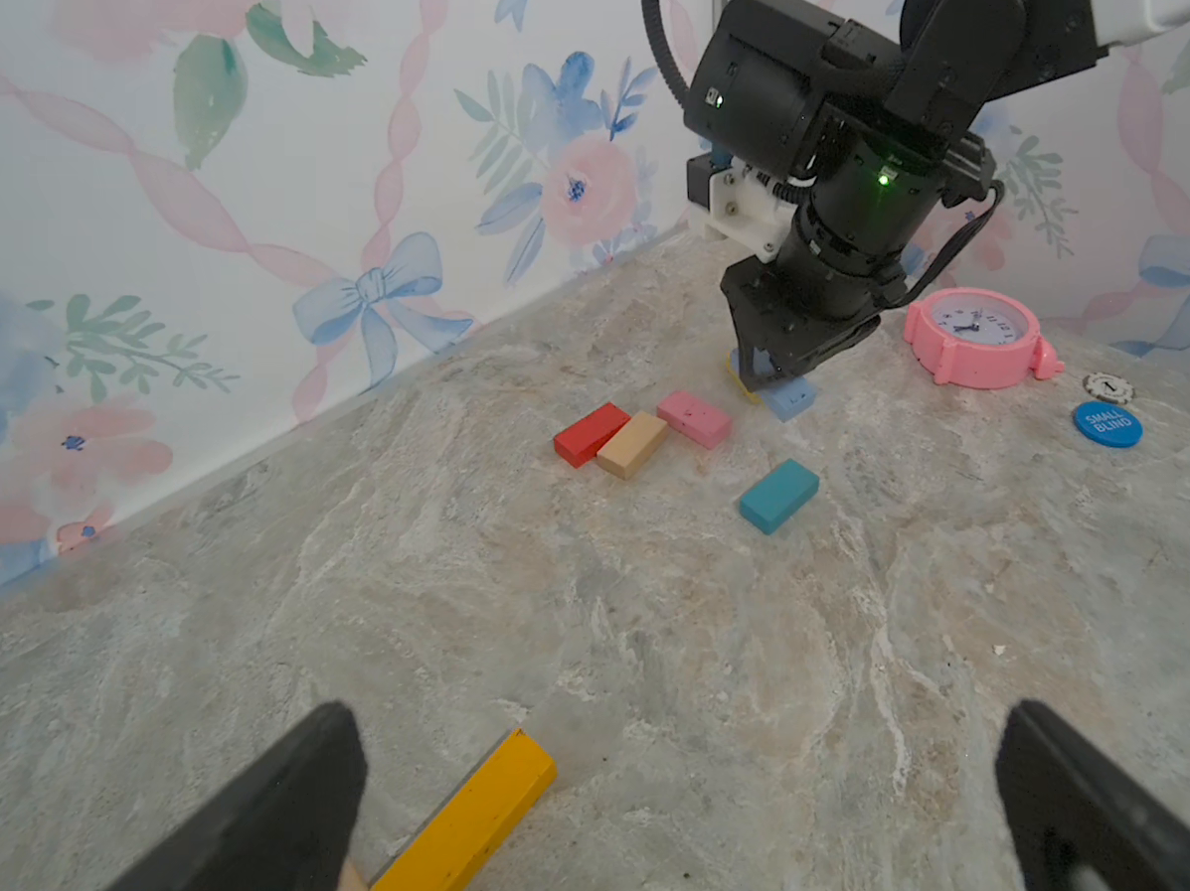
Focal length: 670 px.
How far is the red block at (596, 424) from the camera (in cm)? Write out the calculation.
Physical size: about 6.2 cm
Edges: (564, 457), (616, 405)
Size in the image = sqrt((616 - 564)^2 + (457 - 405)^2) = 74 px
Depth = focal length * physical size / size in the image = 670 * 6.2 / 74 = 56.1 cm
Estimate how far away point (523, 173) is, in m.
0.711
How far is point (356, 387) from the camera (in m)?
0.643
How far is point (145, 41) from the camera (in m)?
0.448
